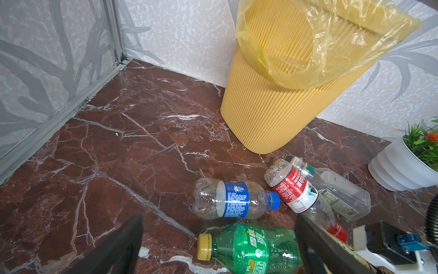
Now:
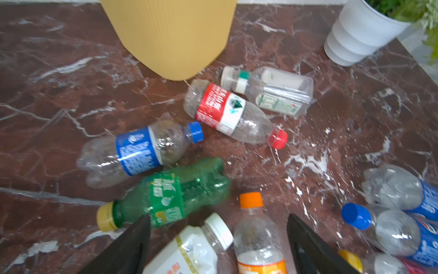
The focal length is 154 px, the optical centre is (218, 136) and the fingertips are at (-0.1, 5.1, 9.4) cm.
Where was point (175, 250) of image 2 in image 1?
out of view
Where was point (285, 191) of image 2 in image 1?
out of view
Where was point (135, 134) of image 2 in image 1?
[238, 185]
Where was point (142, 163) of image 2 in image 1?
[236, 211]
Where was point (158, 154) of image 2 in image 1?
[248, 208]
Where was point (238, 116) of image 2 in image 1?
[314, 199]
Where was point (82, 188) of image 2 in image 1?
[175, 210]
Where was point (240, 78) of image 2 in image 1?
[307, 170]
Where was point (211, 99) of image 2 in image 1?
[295, 177]
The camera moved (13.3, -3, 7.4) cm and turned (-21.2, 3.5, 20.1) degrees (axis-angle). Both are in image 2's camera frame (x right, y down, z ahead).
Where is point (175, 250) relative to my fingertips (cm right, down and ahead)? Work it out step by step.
In image 1: out of view, so can't triangulate
Depth by eye ≈ 17.1 cm
Right of the camera ≈ -4.7 cm
Down from the camera ≈ 11.9 cm
From the fingertips = (right, down, depth) - fingertips = (-4.7, 11.9, 17.1) - (-0.1, 5.1, 9.4) = (-4.6, 6.8, 7.7) cm
Between the fingers? no
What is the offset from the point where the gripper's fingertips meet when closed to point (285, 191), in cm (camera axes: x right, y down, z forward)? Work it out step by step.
In image 1: out of view, so can't triangulate
Depth by eye ≈ 25.9 cm
Right of the camera ≈ 11.4 cm
Down from the camera ≈ 8.7 cm
From the fingertips = (right, down, depth) - fingertips = (11.4, 8.7, 25.9) - (-0.1, 5.1, 9.4) = (11.5, 3.6, 16.5) cm
Between the fingers? no
